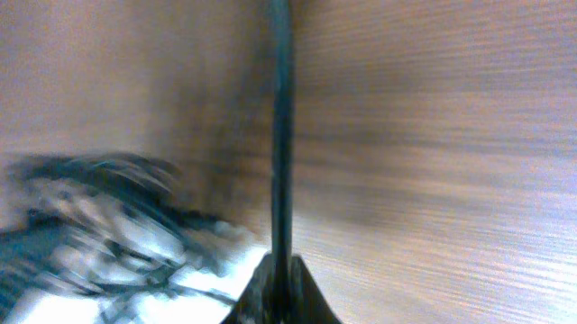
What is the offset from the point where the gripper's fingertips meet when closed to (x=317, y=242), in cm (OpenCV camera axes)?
(1.5, 0.3, 4.1)

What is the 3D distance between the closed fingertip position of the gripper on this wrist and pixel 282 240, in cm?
5.0

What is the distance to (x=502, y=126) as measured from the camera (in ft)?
0.307

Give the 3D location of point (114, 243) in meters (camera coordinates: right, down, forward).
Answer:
(-0.095, 0.045, 0.160)

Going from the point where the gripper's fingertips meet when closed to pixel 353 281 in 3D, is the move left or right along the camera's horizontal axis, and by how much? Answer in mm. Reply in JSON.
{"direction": "right", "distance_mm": 30}

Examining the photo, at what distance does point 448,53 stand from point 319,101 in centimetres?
5.0

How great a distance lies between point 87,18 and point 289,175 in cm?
19.9

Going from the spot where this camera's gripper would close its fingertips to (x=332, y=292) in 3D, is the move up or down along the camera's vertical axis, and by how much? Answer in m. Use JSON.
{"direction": "down", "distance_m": 0.026}

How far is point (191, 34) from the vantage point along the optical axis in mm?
160

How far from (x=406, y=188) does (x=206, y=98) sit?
11.1 cm

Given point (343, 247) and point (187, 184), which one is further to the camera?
point (187, 184)

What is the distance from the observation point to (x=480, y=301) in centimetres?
10.4

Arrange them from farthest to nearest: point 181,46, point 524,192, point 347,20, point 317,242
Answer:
point 181,46 → point 317,242 → point 347,20 → point 524,192

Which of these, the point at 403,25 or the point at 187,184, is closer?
the point at 403,25

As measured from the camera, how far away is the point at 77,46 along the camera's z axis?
0.224m

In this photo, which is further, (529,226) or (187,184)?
(187,184)

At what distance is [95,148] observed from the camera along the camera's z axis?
0.757ft

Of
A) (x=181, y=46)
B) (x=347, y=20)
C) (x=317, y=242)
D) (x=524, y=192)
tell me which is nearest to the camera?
(x=524, y=192)

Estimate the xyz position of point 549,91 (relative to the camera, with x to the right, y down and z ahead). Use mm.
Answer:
(79, -21, 86)

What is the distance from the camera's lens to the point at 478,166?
0.098 metres

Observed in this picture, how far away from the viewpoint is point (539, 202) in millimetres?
91

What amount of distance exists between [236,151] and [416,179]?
0.287 feet

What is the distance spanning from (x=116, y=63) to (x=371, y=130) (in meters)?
0.181

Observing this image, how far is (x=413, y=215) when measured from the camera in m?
0.112

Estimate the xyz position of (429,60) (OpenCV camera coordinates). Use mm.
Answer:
(50, -35, 102)

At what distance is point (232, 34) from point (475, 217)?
13.2cm

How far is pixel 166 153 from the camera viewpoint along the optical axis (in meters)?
0.185
